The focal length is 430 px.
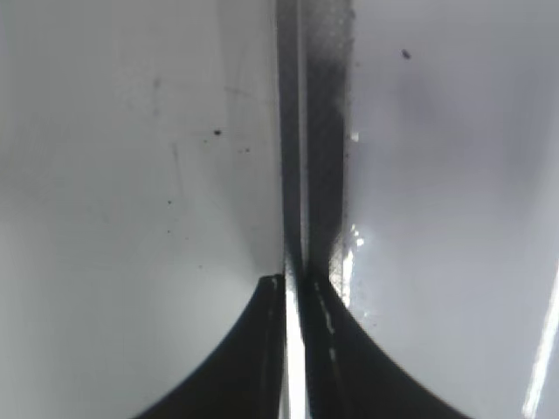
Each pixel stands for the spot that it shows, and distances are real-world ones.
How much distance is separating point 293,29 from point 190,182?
0.048 meters

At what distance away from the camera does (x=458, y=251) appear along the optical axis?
12.2 centimetres

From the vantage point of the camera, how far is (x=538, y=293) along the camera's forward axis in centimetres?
12.7

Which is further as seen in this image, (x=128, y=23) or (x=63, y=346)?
(x=63, y=346)

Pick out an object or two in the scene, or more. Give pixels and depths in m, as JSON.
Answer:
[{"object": "frame strip", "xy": [297, 131], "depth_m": 0.110}]

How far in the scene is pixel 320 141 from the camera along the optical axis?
110 millimetres

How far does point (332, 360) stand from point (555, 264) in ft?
0.274

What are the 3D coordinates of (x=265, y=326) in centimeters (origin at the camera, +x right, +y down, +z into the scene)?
(-0.3, 2.7, 8.9)

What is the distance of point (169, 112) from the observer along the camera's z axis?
0.358ft

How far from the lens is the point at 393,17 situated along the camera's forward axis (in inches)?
3.81

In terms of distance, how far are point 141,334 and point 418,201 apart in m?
0.091

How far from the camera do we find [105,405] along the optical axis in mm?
149

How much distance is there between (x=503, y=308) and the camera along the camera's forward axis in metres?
0.129

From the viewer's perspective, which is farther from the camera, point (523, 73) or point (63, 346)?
point (63, 346)

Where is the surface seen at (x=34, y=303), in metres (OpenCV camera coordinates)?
(-0.075, 0.033, 0.132)

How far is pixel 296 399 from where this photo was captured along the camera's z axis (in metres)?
0.143

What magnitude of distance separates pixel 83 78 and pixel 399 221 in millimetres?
89
